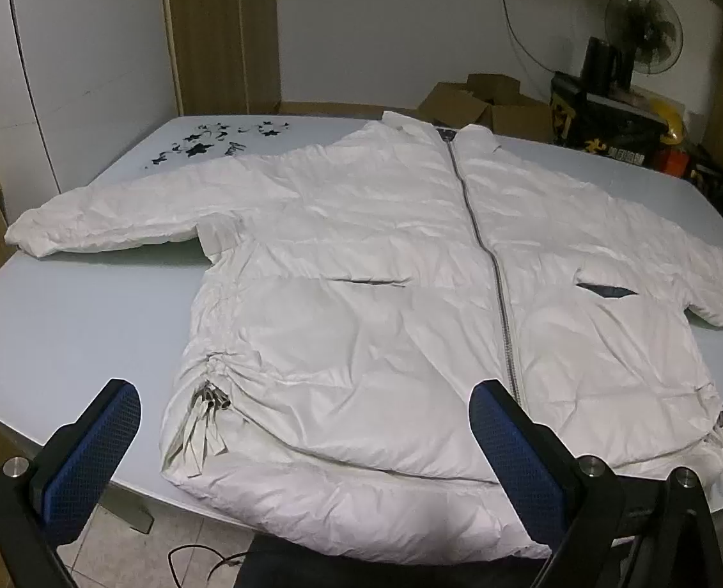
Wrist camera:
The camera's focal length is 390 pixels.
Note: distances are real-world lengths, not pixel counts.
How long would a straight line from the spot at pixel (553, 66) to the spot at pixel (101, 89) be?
About 78.4 inches, straight-line.

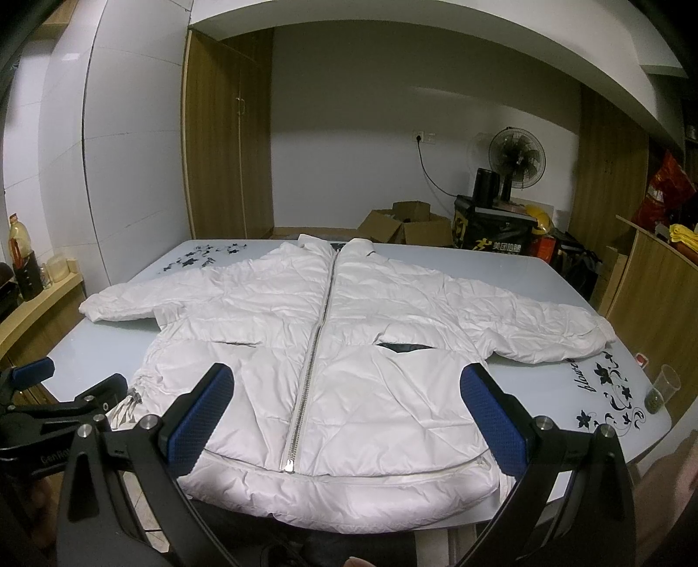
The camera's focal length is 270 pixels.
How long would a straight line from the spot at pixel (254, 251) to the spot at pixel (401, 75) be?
About 67.8 inches, straight-line.

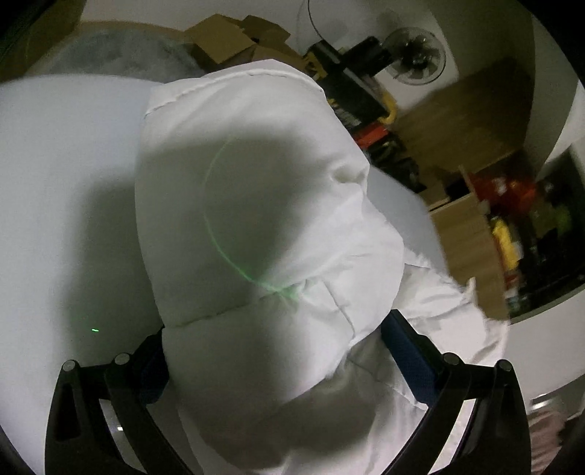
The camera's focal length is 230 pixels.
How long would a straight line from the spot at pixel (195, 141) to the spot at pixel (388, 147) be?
About 66.0 inches, straight-line.

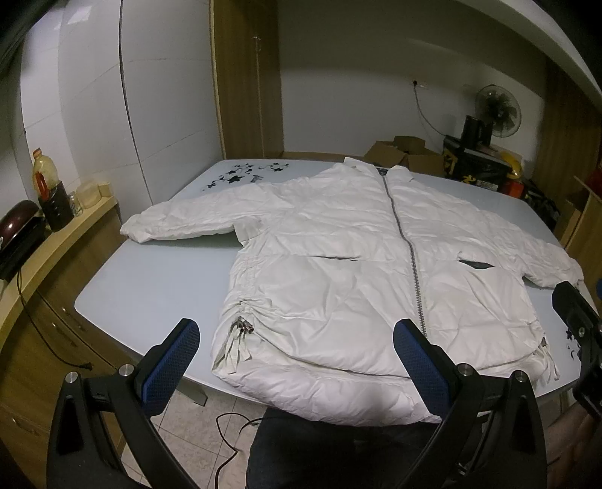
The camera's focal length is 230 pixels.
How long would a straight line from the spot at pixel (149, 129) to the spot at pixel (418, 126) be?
About 75.6 inches, straight-line.

